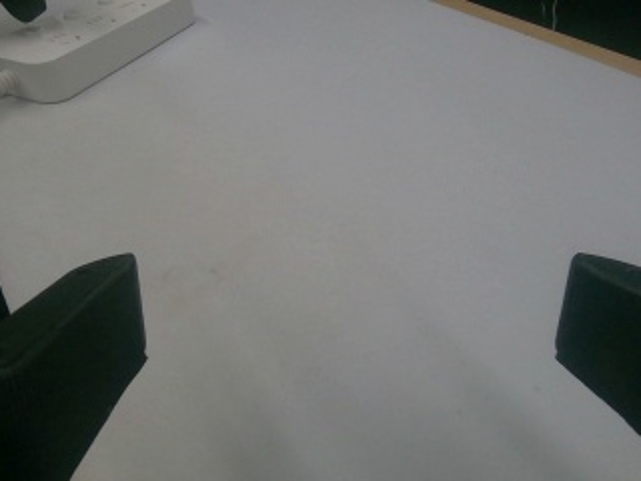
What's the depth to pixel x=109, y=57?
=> About 35.0 cm
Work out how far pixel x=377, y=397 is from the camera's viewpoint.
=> About 17.3 cm
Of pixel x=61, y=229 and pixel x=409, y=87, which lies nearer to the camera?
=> Pixel x=61, y=229
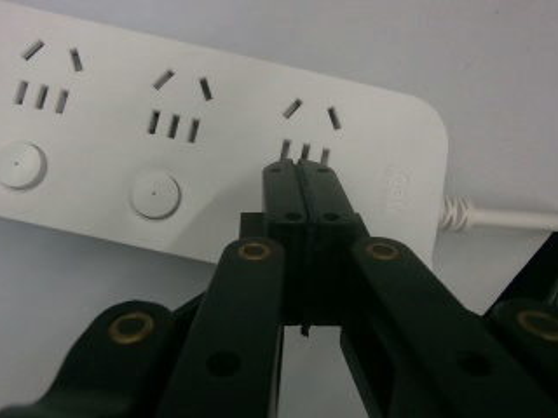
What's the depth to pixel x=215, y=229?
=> About 11.8 cm
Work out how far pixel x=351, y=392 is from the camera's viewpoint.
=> About 14.3 cm
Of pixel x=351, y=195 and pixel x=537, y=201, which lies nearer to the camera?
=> Pixel x=351, y=195
